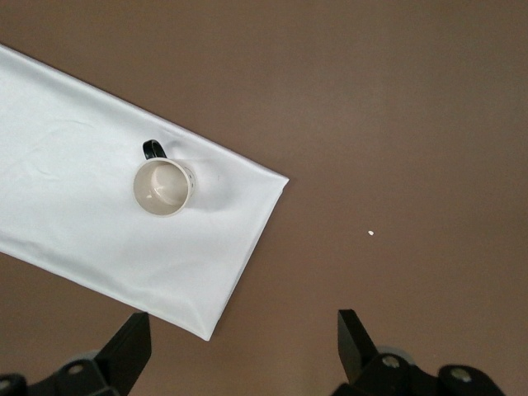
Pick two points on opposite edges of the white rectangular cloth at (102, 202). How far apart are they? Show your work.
Actual size ≈ 34.8 cm
Endpoints: (68, 278), (145, 110)
Size in the image = sqrt((145 - 68)^2 + (278 - 110)^2) = 185 px
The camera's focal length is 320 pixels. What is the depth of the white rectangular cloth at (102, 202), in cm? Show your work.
Distance from the camera = focal length * actual size / size in the image = 320 * 34.8 / 185 = 60.2 cm
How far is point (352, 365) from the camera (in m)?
0.125
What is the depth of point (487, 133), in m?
0.584
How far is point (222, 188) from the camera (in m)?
0.586
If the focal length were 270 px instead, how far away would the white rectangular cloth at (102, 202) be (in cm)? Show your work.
Distance from the camera = focal length * actual size / size in the image = 270 * 34.8 / 185 = 50.8 cm
